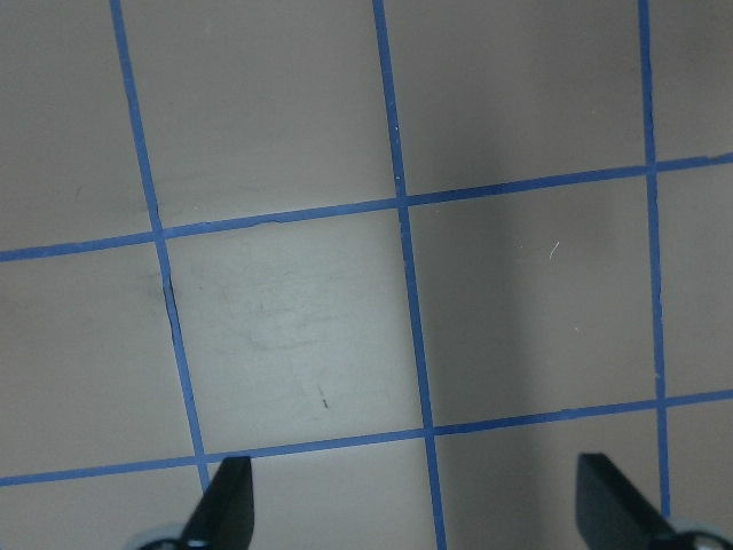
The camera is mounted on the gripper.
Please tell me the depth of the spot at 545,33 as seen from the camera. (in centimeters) 49.0 centimeters.
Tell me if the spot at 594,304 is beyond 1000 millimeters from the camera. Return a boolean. False
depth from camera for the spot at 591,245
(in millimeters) 520 millimeters.
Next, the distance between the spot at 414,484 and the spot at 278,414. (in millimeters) 161 millimeters.
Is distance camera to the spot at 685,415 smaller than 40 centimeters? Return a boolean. False
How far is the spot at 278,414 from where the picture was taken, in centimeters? 54.8 centimeters.
